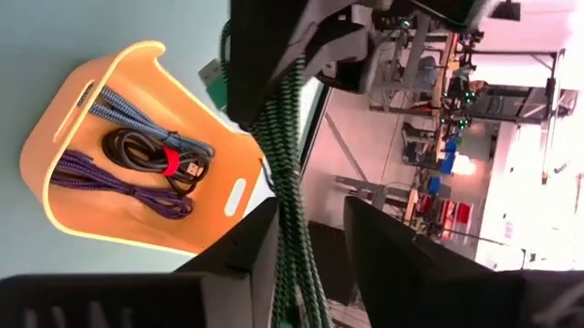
Gripper needs to go left or right to reach the orange tray at <110, 164>? Left
how far forward must the claw go to be level with the orange tray at <110, 164> Roughly 15.9 cm
